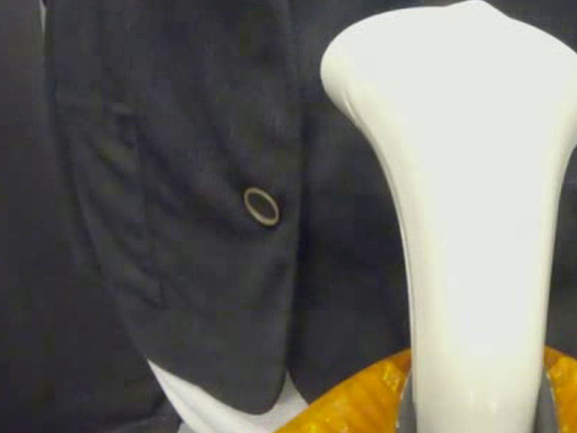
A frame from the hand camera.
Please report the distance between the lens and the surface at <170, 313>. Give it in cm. Roughly 34.0 cm from the viewpoint.
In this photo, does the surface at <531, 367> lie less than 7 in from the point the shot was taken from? yes
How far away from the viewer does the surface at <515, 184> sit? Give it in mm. Somewhere near 113 mm.
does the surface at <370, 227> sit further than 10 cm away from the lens yes
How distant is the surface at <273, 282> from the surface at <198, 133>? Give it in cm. Close to 10.1 cm.
